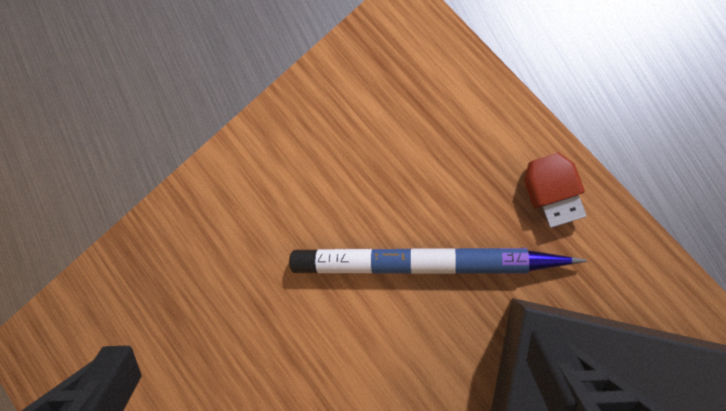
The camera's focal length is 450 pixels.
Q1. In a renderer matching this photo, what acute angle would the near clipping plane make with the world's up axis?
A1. 79°

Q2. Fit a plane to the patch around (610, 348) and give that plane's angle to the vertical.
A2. 90°

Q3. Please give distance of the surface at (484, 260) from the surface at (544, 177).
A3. 4.0 cm

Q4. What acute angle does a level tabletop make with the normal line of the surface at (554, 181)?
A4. 90°

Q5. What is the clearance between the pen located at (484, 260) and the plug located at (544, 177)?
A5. 1.0 cm

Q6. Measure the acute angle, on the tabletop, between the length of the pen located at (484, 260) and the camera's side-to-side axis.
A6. 1°

